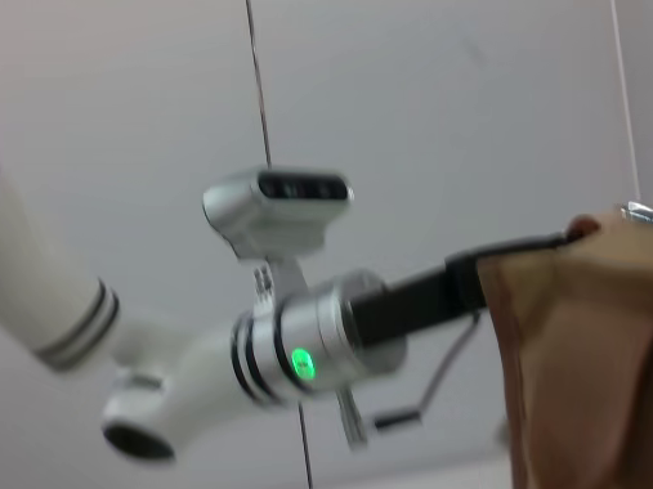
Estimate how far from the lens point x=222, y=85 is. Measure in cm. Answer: 80.7 cm
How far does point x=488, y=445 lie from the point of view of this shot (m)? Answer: 0.866 m
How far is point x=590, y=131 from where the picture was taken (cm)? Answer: 85.7 cm
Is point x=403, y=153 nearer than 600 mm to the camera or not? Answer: No
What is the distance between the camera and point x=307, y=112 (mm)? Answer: 818 mm
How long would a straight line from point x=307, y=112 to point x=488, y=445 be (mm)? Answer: 415 mm
